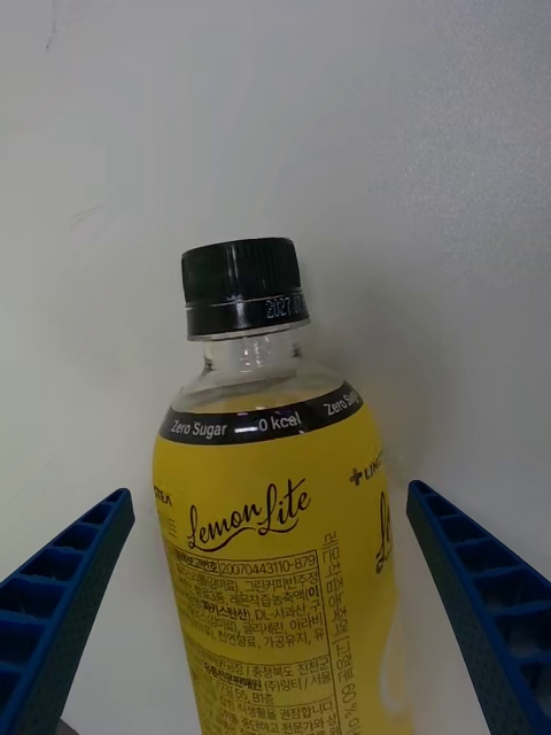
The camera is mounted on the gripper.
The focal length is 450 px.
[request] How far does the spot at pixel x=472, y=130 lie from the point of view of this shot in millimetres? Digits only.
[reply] 113
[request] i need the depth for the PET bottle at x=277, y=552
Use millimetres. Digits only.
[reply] 96
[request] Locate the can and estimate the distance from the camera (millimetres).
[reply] No can in this image
